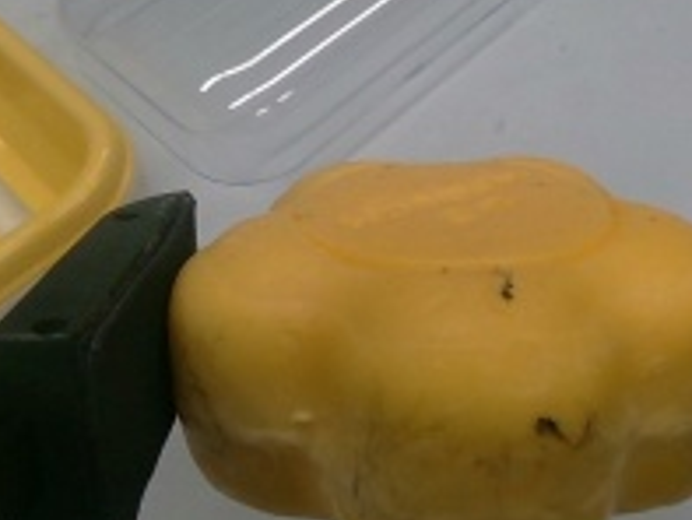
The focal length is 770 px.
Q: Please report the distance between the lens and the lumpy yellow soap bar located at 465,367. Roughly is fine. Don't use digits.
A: Six centimetres
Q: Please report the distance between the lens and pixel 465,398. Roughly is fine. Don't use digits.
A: Six centimetres
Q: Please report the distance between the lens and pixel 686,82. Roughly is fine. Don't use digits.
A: Twenty-one centimetres
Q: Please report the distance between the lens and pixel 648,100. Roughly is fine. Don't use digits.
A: Twenty centimetres
